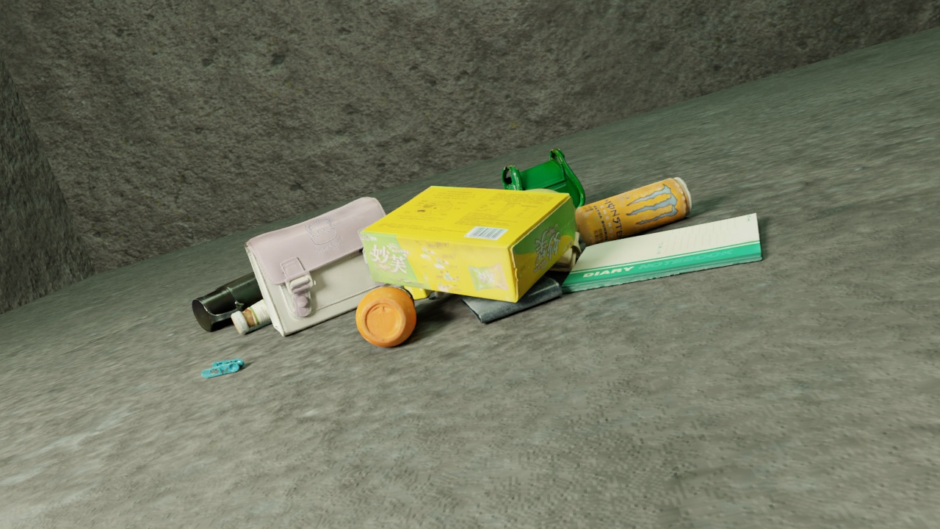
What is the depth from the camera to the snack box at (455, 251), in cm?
80.7
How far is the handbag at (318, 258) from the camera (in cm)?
97.5
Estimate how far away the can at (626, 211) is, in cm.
90.8
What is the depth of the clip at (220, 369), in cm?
85.0
